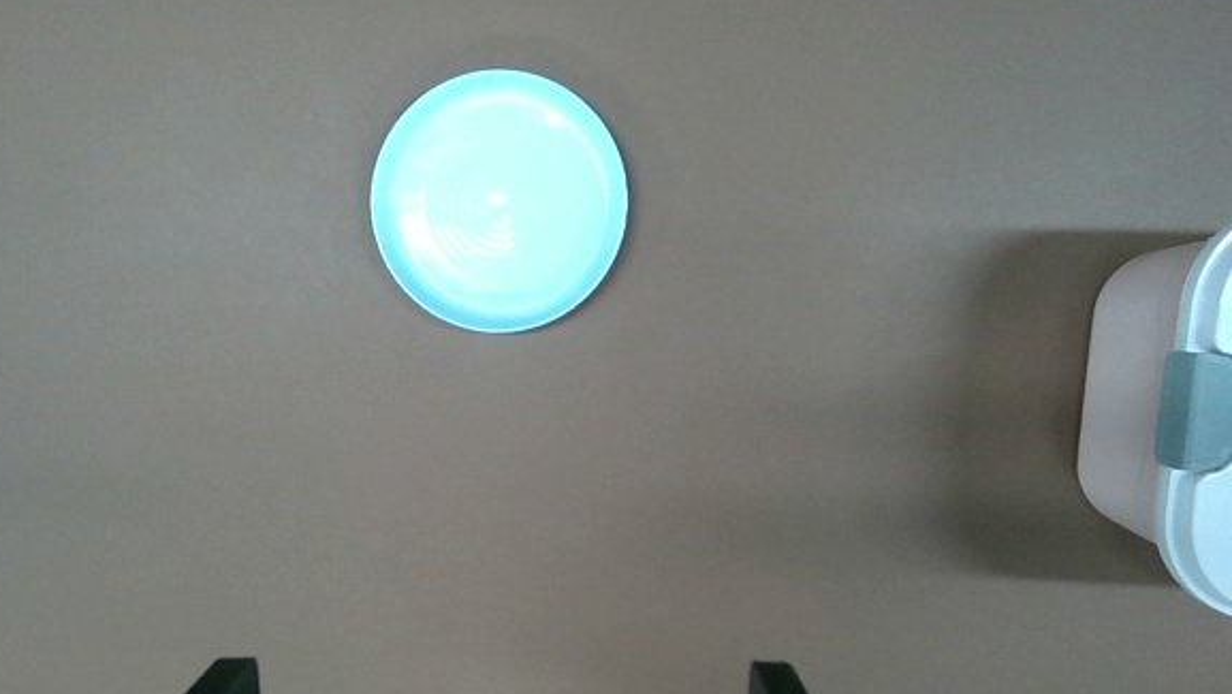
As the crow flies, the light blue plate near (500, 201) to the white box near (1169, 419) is 43.7 cm.
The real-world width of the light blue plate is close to 18.7 cm.
